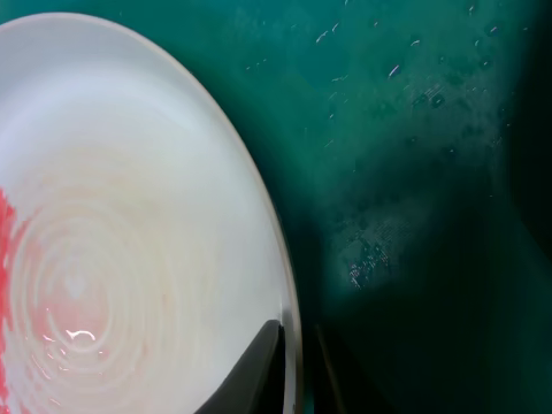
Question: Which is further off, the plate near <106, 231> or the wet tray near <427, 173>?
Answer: The plate

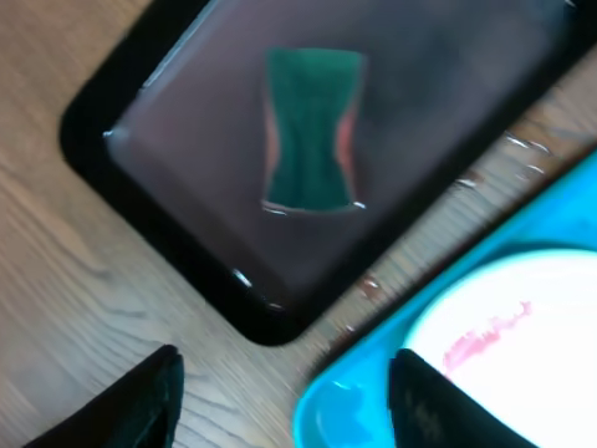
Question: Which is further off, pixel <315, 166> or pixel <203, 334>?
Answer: Pixel <203, 334>

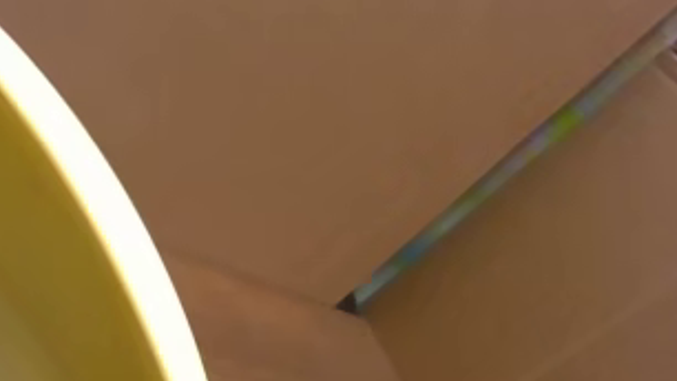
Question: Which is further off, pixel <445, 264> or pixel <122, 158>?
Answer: Pixel <445, 264>

